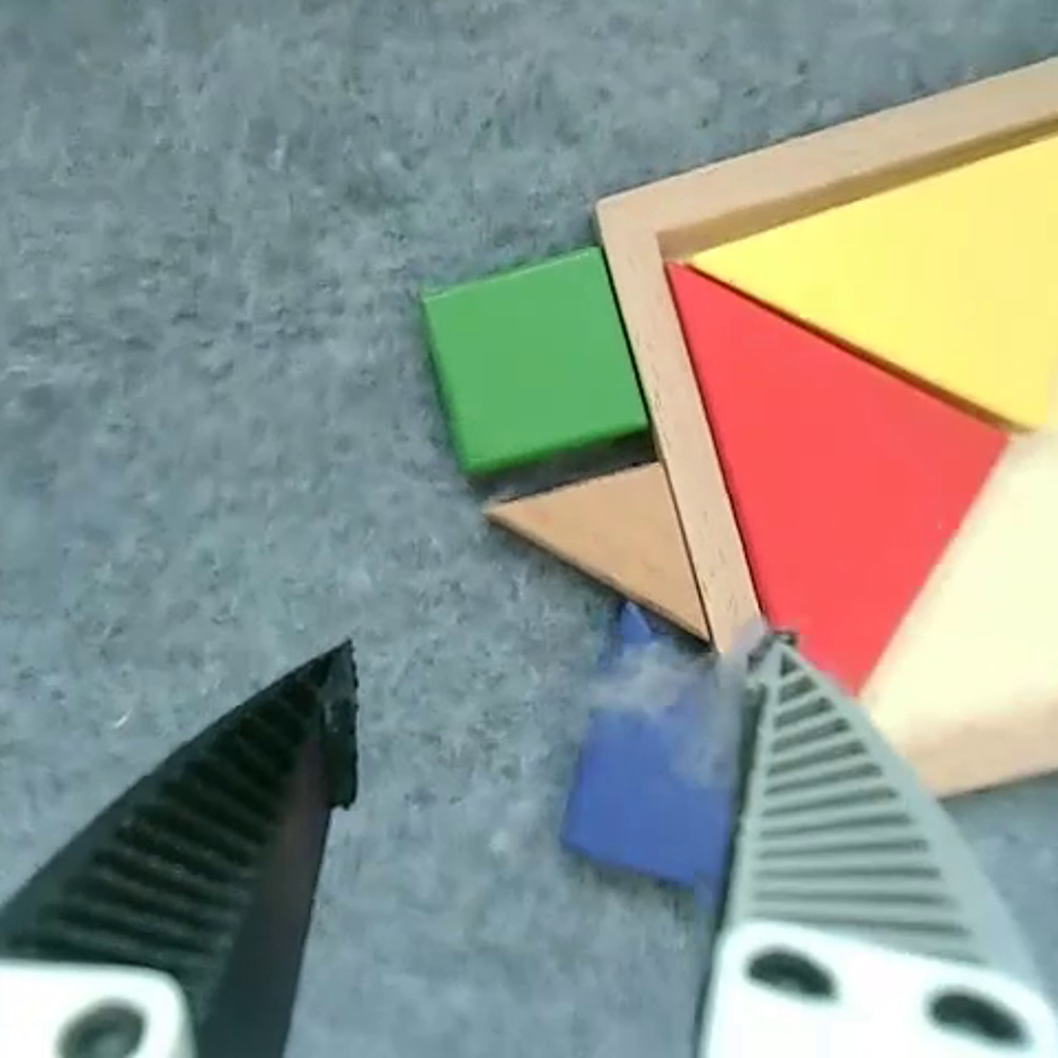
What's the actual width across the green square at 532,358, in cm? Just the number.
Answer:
3.5
